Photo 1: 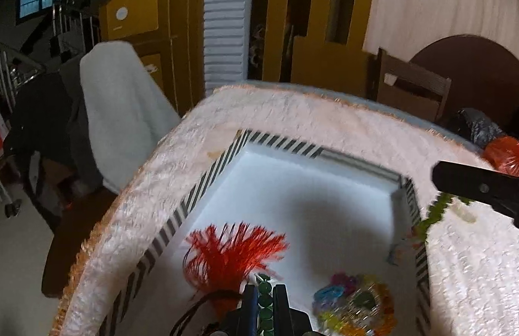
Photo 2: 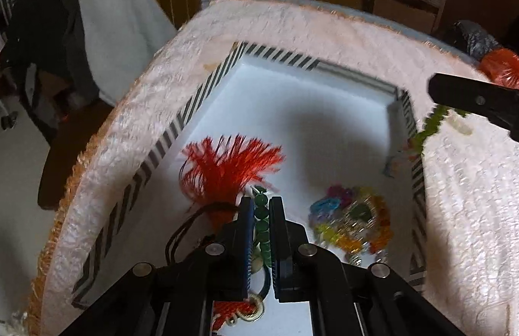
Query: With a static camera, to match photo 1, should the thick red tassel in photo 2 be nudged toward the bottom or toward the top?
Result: toward the bottom
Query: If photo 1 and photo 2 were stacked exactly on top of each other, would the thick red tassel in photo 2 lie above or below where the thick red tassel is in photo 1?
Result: above
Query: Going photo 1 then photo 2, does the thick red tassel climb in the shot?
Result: yes
